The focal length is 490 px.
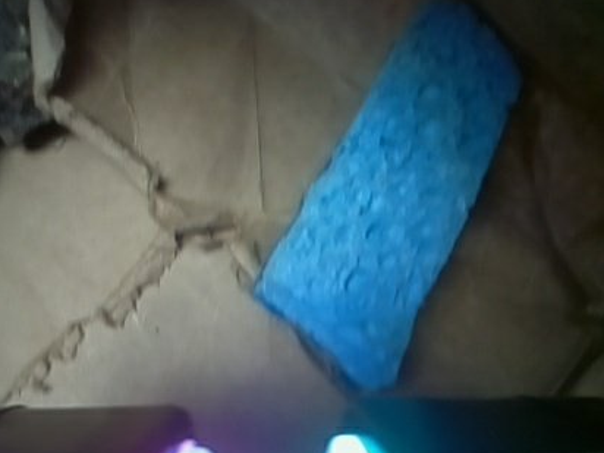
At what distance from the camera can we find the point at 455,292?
0.375ft

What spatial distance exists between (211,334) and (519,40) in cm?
9.2

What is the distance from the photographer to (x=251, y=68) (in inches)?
4.80

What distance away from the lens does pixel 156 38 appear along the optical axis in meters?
0.119

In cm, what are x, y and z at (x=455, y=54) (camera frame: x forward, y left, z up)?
(10.4, -3.1, 3.5)

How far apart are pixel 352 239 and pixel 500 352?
0.048 meters

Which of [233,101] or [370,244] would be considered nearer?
[370,244]

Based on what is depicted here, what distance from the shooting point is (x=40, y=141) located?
0.115 meters

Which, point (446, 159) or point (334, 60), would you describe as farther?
point (334, 60)

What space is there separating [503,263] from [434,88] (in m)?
0.045

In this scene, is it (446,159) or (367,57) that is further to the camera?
(367,57)

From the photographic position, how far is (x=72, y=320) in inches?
4.15

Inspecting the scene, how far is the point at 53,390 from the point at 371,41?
0.111 metres

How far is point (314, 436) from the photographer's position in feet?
0.340

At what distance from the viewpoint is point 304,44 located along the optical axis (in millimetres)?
124

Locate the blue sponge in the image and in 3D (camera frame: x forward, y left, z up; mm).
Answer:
(395, 211), at (96, -18, 3)

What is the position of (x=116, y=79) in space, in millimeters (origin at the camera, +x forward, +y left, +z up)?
(113, 43, 35)

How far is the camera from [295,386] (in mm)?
106
